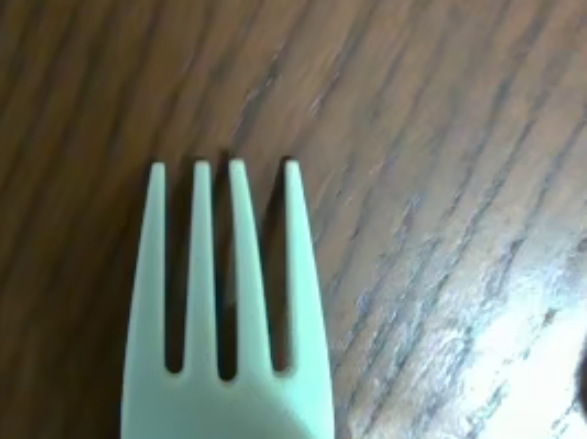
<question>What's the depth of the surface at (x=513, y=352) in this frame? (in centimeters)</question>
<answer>9.3 centimeters</answer>
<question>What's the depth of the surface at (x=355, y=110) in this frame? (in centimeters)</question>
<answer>8.4 centimeters</answer>
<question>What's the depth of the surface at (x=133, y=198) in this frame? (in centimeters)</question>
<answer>8.4 centimeters</answer>
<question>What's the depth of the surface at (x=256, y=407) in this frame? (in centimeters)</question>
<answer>8.3 centimeters</answer>
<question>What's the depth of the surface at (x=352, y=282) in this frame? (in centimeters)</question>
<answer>8.9 centimeters</answer>
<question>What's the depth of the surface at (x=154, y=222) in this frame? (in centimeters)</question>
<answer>8.3 centimeters</answer>
